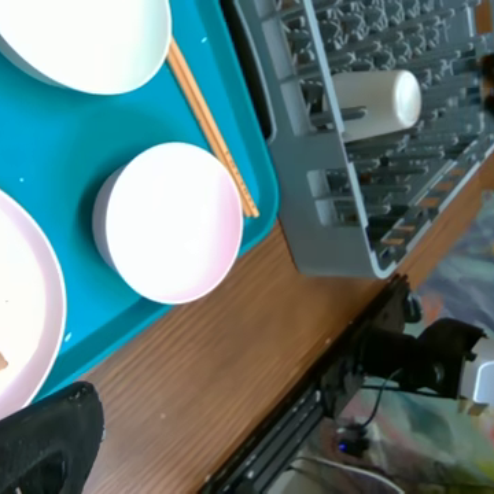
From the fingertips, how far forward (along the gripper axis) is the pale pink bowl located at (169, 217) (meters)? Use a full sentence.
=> Moving straight along its axis, the tool tip reaches the level of the pale pink bowl located at (169, 217) after 0.262 meters.
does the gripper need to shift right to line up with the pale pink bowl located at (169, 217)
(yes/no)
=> no
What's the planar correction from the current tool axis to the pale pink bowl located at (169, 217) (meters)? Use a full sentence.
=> The in-plane displacement from the gripper axis to the pale pink bowl located at (169, 217) amounts to 0.118 meters to the left and 0.063 meters down.
